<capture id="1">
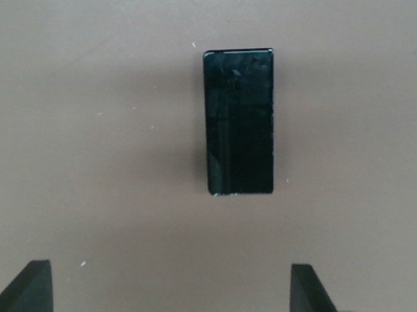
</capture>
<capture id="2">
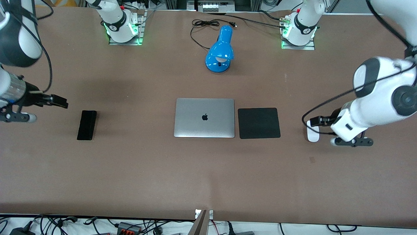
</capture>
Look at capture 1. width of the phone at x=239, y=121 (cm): 7.0
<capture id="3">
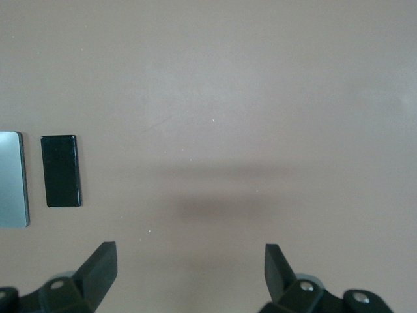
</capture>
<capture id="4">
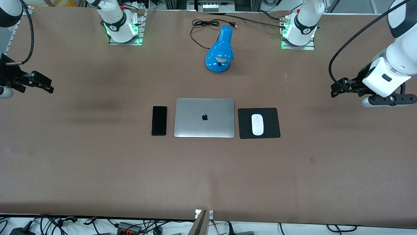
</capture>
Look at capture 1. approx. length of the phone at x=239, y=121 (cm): 15.6
